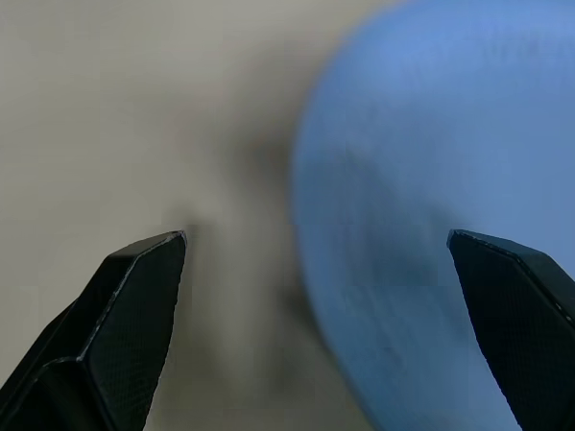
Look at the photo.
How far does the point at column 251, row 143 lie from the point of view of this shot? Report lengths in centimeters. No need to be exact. 12 cm.
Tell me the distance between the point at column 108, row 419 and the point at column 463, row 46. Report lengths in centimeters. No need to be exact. 15 cm.
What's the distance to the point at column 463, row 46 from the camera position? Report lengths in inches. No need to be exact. 5 in.
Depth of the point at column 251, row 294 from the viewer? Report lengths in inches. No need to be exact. 4 in.
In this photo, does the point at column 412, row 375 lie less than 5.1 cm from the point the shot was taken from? No.
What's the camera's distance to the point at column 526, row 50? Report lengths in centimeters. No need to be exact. 14 cm.
